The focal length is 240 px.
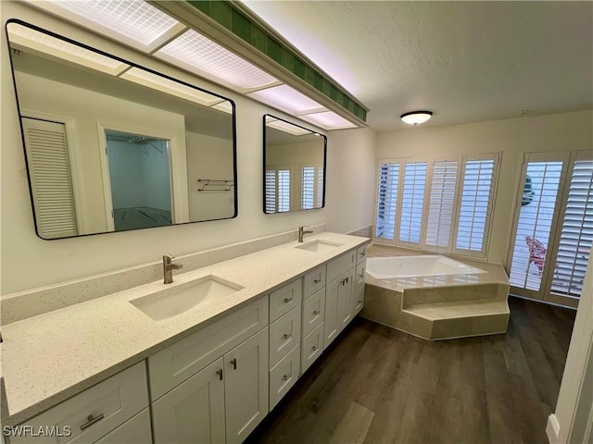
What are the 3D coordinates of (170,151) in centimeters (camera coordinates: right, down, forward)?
(-70, -40, 136)

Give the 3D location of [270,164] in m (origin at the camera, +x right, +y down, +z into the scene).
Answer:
(-0.22, -0.48, 2.01)

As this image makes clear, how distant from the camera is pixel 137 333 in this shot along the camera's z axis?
2.79 ft

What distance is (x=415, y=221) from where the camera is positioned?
3779 millimetres

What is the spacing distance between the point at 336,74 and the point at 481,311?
265 cm

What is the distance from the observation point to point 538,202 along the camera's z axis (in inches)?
117

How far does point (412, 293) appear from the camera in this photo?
2506 mm

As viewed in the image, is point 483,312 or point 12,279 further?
point 483,312

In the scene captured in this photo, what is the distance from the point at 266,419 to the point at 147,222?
138 centimetres

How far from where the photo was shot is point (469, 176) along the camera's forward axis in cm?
335

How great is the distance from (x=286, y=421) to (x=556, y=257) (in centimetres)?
357

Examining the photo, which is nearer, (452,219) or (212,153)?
(212,153)

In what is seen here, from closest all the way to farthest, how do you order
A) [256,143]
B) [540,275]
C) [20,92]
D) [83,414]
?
[83,414], [20,92], [256,143], [540,275]

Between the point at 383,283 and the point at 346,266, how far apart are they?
2.47 feet

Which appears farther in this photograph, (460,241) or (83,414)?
(460,241)

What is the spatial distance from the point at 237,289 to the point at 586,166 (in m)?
3.99

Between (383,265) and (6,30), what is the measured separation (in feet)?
11.7

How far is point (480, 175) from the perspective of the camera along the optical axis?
129 inches

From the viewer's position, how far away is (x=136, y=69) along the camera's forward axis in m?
1.16

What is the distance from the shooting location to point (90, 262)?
3.59ft

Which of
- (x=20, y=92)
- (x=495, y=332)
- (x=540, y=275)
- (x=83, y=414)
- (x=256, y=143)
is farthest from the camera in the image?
(x=540, y=275)

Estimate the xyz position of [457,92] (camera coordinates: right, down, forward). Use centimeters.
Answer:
(148, -119, 223)

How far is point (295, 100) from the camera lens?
184cm
